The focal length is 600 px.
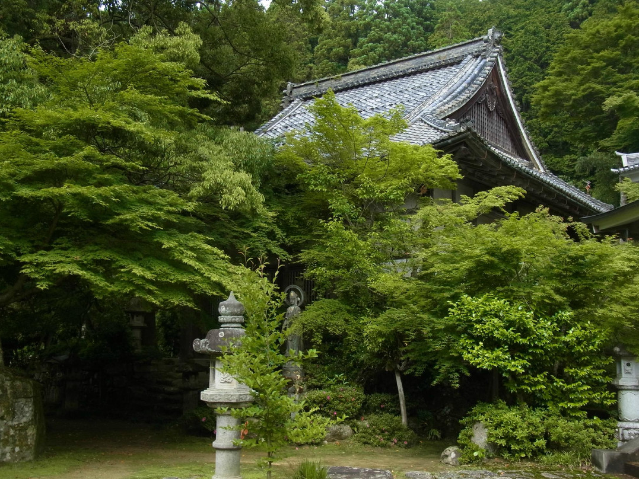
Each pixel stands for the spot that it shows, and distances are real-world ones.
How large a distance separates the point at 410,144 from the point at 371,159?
44.3 inches

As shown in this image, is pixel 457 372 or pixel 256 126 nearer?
pixel 457 372

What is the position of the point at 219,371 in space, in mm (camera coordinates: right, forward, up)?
(-1197, 7163, -1583)

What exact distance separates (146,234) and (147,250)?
28 centimetres

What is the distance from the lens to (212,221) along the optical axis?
1265 cm

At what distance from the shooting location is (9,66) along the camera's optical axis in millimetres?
10239

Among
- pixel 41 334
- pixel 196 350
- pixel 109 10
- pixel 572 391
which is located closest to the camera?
pixel 196 350

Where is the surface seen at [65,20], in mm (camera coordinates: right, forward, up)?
(-5723, 13520, 4940)

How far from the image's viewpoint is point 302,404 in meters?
6.52

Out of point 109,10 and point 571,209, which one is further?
point 571,209

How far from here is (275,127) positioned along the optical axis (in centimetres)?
1967

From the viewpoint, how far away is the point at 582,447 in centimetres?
863

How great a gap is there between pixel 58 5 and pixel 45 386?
10.3 metres

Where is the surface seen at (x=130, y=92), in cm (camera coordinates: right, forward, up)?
(-298, 949, 232)

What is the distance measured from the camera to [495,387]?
1016cm

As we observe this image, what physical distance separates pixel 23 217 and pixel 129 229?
1.65 m

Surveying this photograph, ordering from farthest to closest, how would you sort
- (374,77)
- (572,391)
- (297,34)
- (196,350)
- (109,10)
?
(297,34)
(374,77)
(109,10)
(572,391)
(196,350)

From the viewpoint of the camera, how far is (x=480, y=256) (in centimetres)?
937

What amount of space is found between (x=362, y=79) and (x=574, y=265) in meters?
14.5

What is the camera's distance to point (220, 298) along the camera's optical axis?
573 inches

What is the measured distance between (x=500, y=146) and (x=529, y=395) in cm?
1189

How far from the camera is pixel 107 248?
31.5 ft

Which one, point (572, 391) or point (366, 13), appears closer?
point (572, 391)
